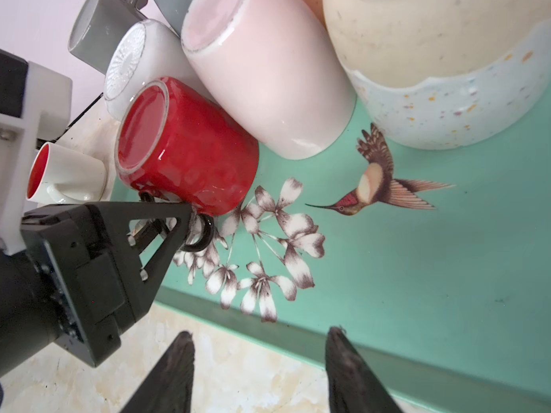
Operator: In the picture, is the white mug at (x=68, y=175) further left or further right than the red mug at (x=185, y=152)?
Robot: left
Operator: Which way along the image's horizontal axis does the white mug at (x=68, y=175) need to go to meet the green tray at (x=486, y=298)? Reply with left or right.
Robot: right
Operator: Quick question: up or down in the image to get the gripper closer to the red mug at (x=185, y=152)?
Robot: up
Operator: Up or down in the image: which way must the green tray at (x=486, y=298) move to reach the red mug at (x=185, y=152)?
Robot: up
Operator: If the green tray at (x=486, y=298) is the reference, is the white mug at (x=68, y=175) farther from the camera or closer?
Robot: farther
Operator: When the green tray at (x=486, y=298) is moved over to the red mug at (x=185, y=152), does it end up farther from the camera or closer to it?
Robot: farther
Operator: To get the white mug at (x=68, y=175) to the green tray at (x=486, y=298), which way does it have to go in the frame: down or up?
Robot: down
